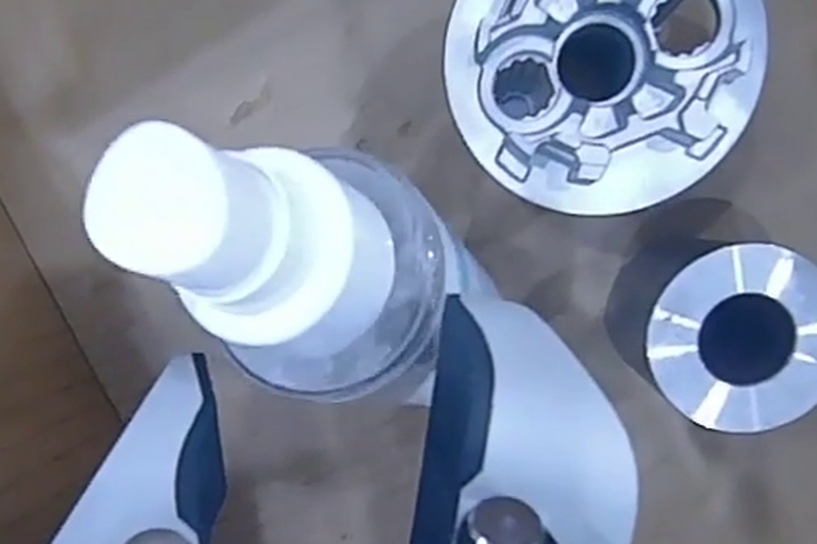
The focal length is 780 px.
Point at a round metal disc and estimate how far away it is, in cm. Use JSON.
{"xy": [607, 39], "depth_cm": 14.6}
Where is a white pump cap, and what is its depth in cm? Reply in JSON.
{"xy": [264, 245], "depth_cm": 8.5}
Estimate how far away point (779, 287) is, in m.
0.153
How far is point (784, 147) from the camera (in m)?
0.193
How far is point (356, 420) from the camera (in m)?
0.224
